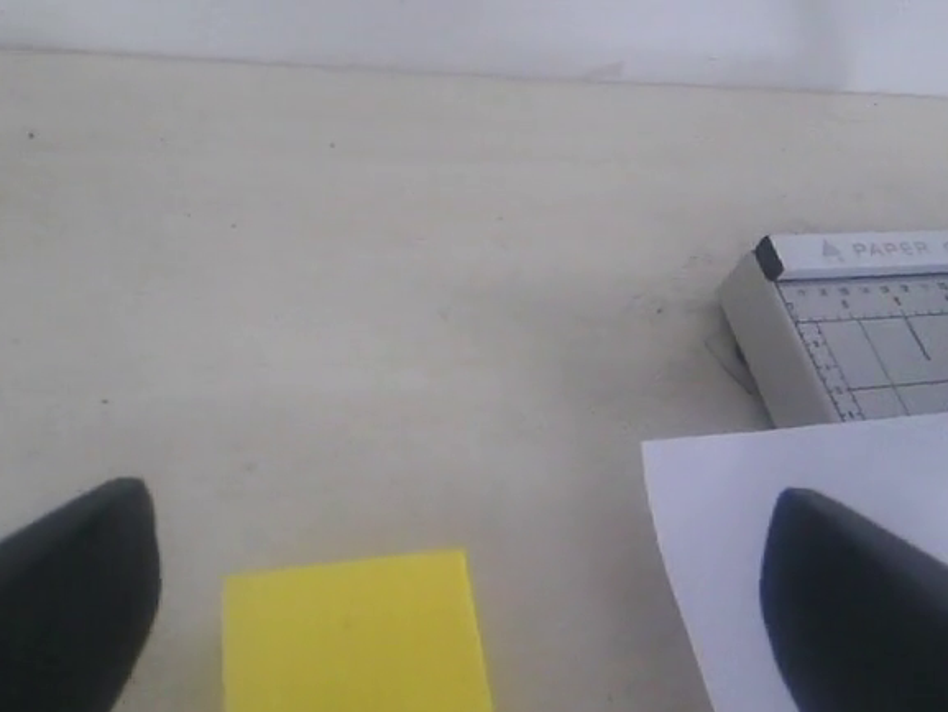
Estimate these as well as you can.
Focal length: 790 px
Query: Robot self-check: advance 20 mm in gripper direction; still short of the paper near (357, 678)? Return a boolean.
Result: true
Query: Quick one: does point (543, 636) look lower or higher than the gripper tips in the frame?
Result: In the frame, point (543, 636) appears lower than the gripper tips.
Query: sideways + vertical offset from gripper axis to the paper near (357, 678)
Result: It's 0.025 m left and 0.068 m down in the gripper's frame.
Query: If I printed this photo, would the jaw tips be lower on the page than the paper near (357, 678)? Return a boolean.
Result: False.
